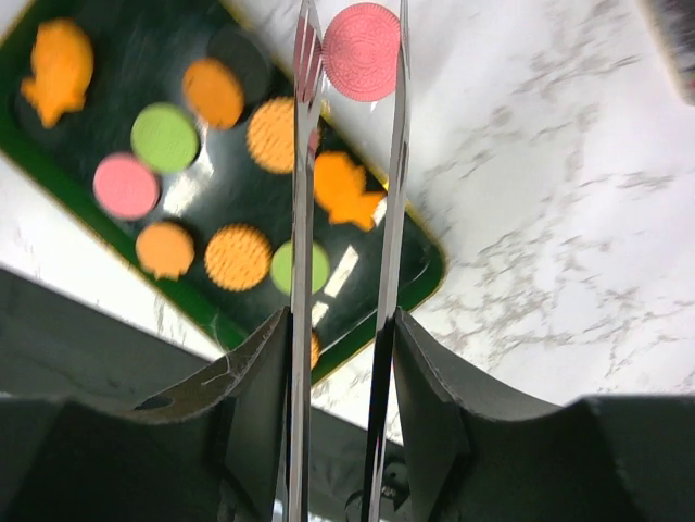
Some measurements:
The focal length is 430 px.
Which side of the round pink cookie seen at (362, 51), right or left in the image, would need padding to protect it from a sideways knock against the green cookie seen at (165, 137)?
left
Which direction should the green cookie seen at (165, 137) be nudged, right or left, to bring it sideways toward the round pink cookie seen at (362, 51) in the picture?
right
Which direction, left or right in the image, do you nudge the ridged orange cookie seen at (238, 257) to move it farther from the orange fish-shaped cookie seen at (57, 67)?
right
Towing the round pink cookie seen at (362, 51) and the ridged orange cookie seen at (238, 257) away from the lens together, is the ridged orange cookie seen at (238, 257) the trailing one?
no
